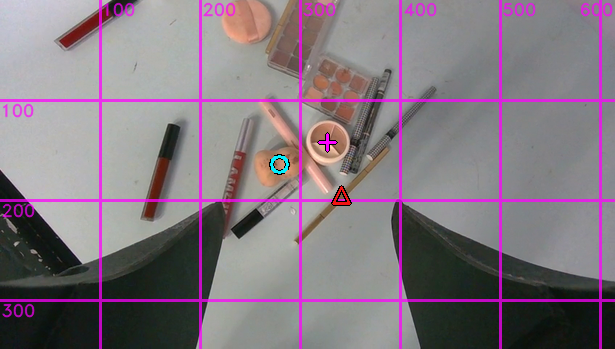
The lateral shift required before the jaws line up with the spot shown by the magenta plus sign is 22mm right.
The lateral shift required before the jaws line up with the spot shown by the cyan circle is 29mm left.
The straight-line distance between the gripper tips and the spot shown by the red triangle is 206mm.
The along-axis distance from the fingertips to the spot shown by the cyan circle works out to 126mm.
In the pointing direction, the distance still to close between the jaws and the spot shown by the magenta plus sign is 168mm.
